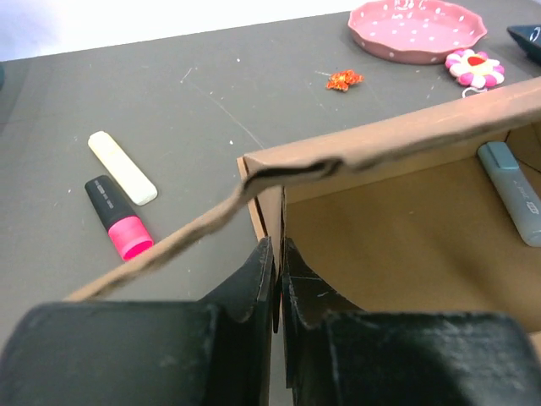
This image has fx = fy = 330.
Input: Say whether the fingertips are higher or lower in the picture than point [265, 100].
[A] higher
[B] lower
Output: B
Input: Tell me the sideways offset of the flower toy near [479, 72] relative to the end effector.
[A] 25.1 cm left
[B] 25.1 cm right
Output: B
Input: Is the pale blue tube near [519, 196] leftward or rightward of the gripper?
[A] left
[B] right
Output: B
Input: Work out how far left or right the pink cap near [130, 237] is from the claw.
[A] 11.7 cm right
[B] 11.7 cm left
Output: B
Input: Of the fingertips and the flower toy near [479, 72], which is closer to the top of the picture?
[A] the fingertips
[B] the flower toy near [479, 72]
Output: B
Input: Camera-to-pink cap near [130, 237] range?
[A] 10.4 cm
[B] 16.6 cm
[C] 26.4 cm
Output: C
